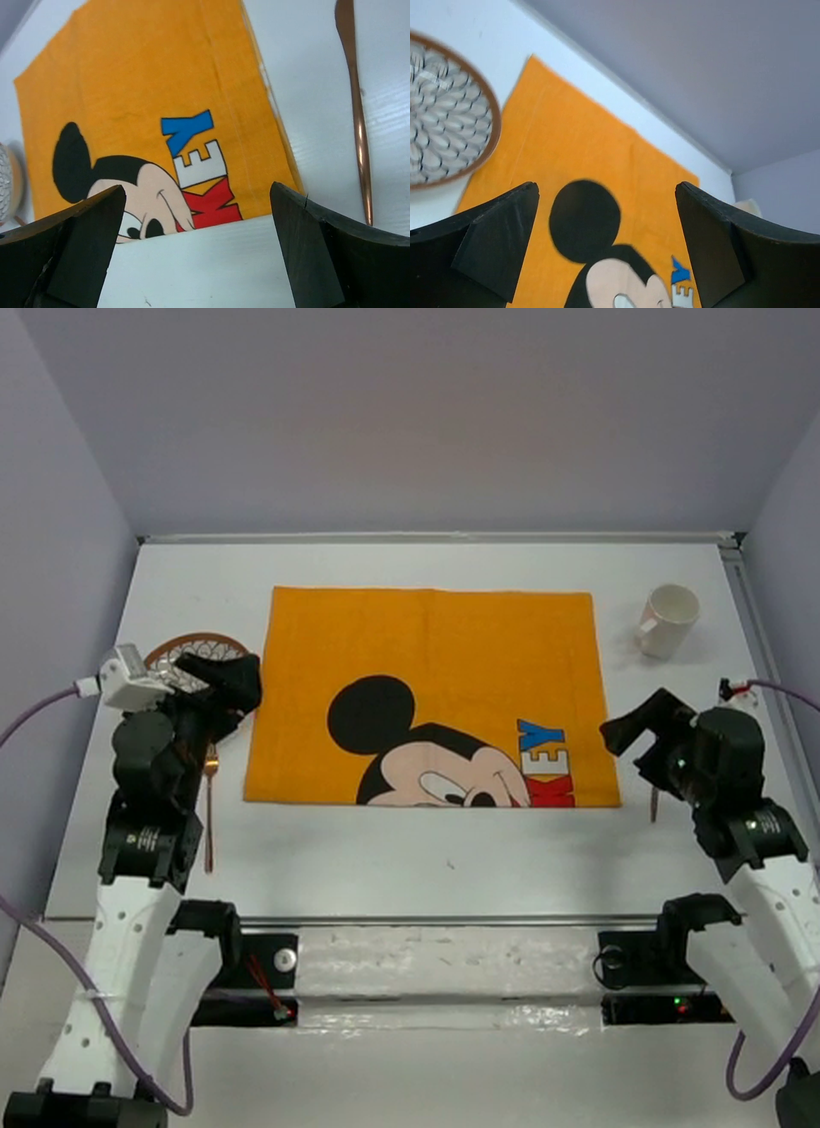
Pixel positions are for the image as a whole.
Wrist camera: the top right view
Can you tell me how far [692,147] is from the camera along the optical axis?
834 millimetres

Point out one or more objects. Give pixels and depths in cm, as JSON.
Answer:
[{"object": "plate", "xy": [442, 123], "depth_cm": 32.1}, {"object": "placemat", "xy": [603, 155], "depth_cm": 51.1}]

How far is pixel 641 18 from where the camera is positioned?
546 millimetres

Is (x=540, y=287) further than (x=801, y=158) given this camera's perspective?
No

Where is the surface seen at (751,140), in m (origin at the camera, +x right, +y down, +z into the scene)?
(0.459, -0.057, 0.850)

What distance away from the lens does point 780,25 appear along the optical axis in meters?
0.531

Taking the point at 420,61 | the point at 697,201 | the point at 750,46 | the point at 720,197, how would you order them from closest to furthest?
the point at 697,201 < the point at 420,61 < the point at 750,46 < the point at 720,197

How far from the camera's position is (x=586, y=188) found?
1.471 ft

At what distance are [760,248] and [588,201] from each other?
0.389 metres

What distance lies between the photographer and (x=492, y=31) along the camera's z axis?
43.9cm

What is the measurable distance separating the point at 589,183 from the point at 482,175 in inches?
7.15

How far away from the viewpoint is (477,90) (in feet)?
1.147

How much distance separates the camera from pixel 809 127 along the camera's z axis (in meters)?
0.773

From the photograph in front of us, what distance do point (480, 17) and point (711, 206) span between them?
506 mm

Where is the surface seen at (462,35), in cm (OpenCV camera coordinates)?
(-24.6, -19.5, 39.4)

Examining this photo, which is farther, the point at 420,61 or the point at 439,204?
the point at 420,61

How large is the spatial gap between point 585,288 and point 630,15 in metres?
0.538

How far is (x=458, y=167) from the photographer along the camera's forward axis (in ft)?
0.991
